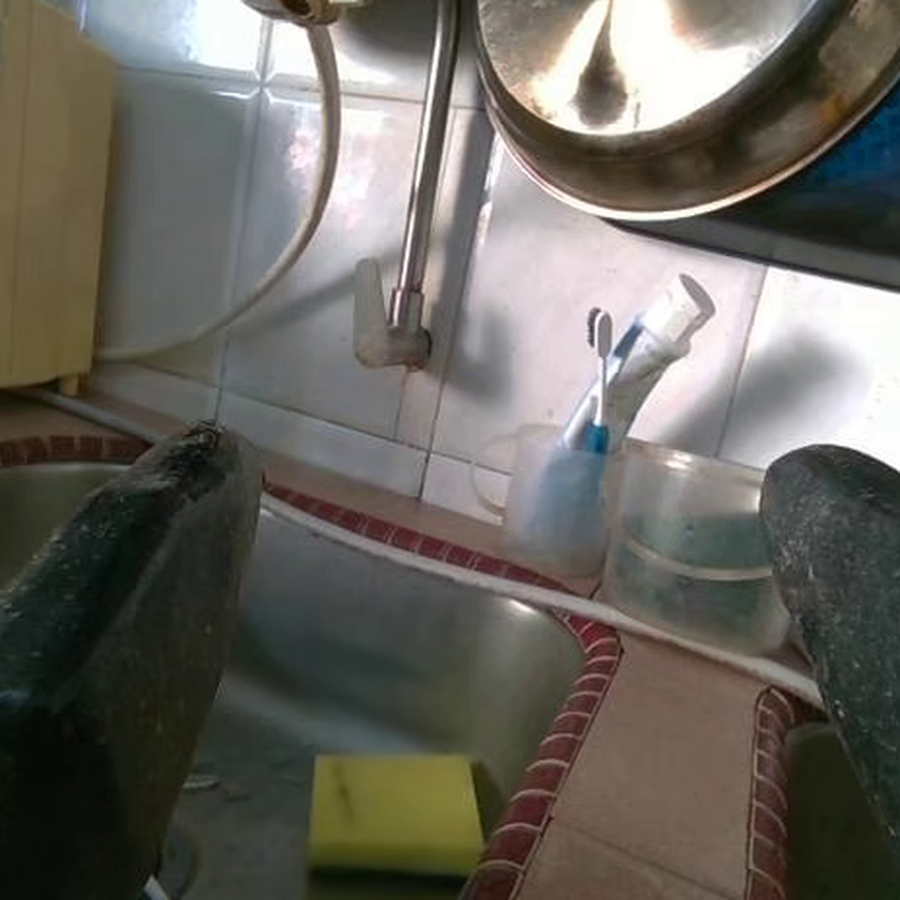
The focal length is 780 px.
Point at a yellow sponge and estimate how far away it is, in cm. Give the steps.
Position in the image: (400, 813)
Edges: (313, 810), (478, 817)
Size in pixels = √((478 − 313)² + (817 − 810)²) = 165 px
Real size ≈ 9.3 cm
Distance = focal length × real size ÷ size in pixels = 780 × 9.3 ÷ 165 = 44.0 cm
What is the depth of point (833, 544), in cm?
8.6
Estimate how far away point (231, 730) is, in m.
0.512
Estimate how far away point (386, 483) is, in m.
0.595
